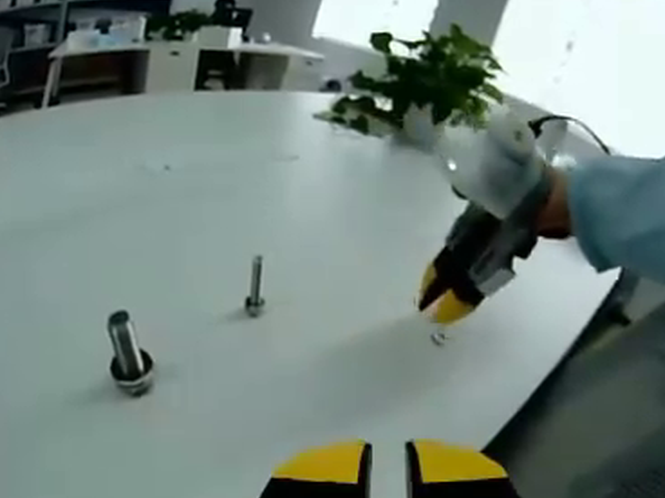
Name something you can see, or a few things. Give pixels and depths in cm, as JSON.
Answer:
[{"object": "washer", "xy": [438, 336], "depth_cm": 37.7}, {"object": "potted plant", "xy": [416, 76], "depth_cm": 88.8}, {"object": "thicker stud", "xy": [127, 347], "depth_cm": 23.5}, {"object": "thin threaded stud", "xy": [255, 284], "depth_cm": 33.9}]

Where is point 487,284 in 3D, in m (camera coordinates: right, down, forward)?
(0.132, 0.030, 0.308)

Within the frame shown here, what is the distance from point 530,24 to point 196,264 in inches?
104.00

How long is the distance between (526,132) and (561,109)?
2314 mm

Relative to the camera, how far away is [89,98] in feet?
11.110

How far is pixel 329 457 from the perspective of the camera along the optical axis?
0.092 meters

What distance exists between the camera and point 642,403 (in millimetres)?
202

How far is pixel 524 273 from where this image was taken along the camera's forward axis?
534mm

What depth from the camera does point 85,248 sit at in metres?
0.379

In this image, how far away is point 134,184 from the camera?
52.0 cm

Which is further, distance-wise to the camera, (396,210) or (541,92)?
(541,92)

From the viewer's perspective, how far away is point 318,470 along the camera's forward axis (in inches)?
3.41

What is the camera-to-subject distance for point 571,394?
0.293m

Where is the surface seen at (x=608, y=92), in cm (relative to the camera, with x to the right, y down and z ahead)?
(160.7, -98.2, 171.1)

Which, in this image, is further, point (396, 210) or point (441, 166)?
point (441, 166)

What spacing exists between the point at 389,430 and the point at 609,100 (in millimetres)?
2391

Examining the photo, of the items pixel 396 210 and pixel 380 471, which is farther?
pixel 396 210

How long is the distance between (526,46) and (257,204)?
243.5 cm
